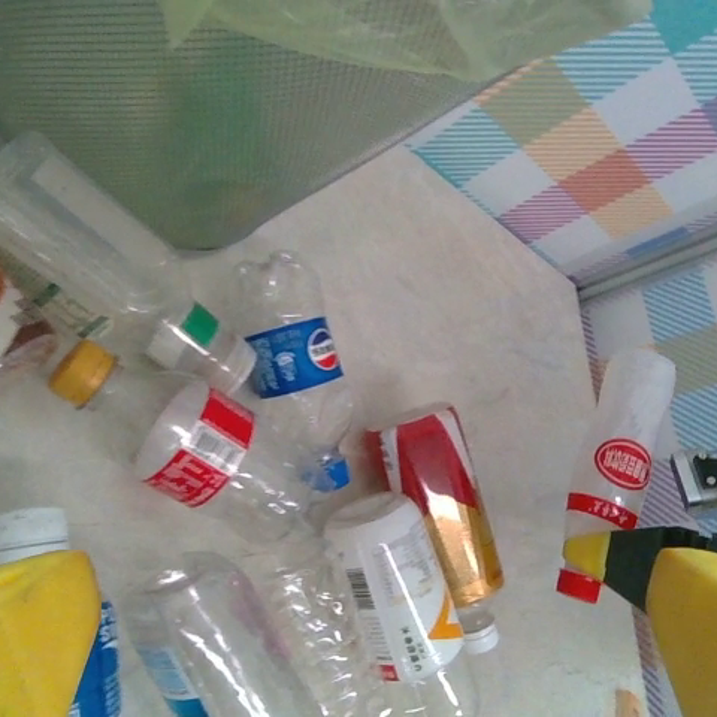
If the gripper ignored the item closer to the image's top edge, which of the blue-label bottle at (295, 351) or the red-and-gold bottle at (444, 508) would it pick?
Answer:
the red-and-gold bottle
Suppose the frame gets spun around a half turn. Would the red-and-gold bottle at (444, 508) then be to the right or left of the blue-label bottle at (295, 351)?
Answer:
left
Looking through the back of a transparency of this image, is the red-and-gold bottle at (444, 508) on the right or left of the blue-label bottle at (295, 351)?
Answer:
left
